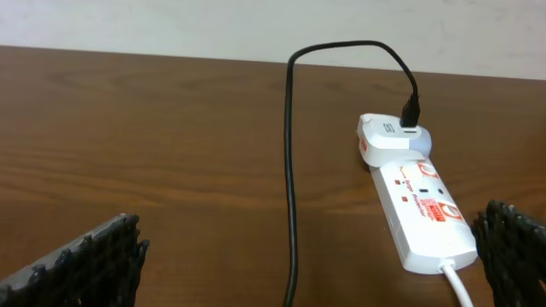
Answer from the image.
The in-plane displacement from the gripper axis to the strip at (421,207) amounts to 0.108 meters right and 0.128 meters down.
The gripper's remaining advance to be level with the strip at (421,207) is 0.170 meters.
